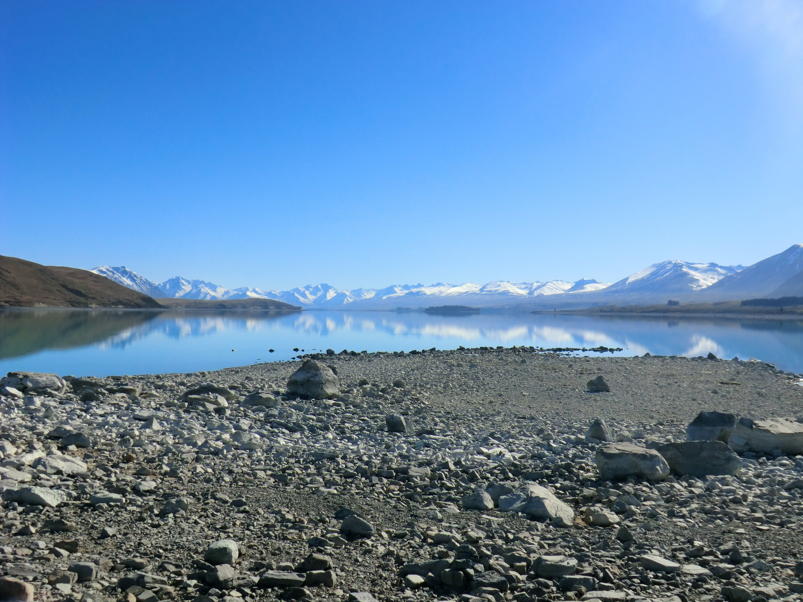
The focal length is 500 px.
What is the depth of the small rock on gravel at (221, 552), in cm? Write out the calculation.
Edges: (204, 554), (238, 554)
Real span ~ 35.3 cm
Span in pixels = 238 - 204 = 34 px
Depth = focal length * real span / span in pixels = 500 * 35.3 / 34 = 519.1 cm
